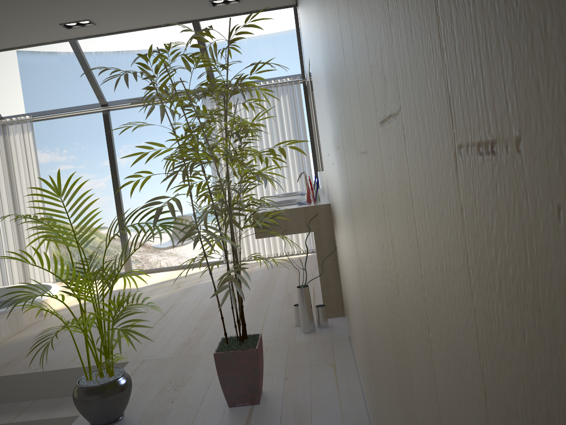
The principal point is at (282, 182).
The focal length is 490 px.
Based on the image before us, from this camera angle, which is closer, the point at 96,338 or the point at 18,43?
the point at 96,338

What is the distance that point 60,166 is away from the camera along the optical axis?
14.8 m

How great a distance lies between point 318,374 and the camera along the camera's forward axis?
2456 mm

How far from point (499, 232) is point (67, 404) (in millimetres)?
3237

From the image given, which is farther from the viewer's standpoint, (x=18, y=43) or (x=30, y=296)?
(x=18, y=43)

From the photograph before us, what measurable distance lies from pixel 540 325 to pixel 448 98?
179 millimetres

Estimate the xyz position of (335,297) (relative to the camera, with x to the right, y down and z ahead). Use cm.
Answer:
(35, 77, 331)

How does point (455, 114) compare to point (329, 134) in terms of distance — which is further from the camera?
point (329, 134)

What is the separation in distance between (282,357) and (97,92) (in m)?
4.33

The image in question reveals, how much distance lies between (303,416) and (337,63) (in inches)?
59.5

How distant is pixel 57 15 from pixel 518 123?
201 inches

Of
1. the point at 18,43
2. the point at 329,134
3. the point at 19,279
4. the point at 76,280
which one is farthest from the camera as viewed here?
the point at 19,279

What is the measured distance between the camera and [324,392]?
88.8 inches

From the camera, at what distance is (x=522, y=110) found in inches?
9.9

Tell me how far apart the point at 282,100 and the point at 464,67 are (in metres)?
5.56

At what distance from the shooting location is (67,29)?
4.96m

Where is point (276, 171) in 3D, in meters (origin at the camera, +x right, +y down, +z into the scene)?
(-0.08, -0.13, 5.81)

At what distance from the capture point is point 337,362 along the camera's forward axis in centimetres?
257

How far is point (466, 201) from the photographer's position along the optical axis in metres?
0.36

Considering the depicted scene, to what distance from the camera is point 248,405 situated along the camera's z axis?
2220 mm

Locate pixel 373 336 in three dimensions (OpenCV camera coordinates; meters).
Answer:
(0.24, 0.40, 1.28)

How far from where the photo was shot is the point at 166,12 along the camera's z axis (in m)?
4.89

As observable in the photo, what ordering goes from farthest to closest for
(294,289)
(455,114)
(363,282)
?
1. (294,289)
2. (363,282)
3. (455,114)
